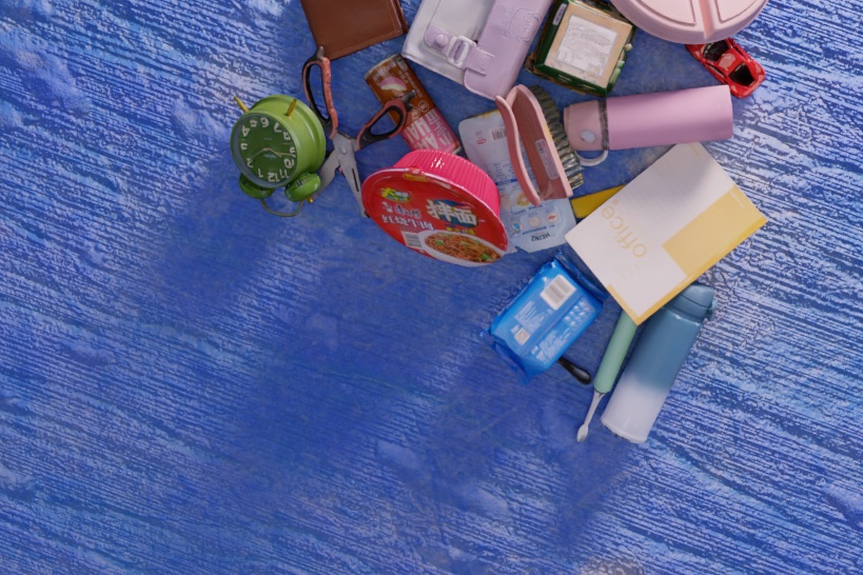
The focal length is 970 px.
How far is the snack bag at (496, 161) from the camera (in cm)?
122.3
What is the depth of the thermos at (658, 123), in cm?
118.1
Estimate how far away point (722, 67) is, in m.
1.160
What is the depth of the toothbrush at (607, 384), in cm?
125.7
